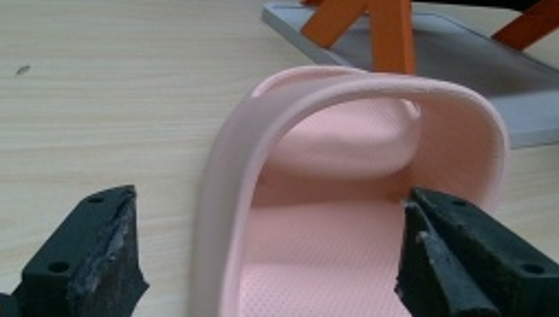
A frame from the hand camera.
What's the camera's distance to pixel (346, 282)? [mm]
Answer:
188 mm
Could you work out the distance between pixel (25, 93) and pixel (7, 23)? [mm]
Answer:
120 mm
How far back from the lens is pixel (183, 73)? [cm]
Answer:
33.3 cm
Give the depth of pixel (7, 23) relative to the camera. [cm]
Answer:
34.9 cm
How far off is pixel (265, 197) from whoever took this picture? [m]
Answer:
0.220 m
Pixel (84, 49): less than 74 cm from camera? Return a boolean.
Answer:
true
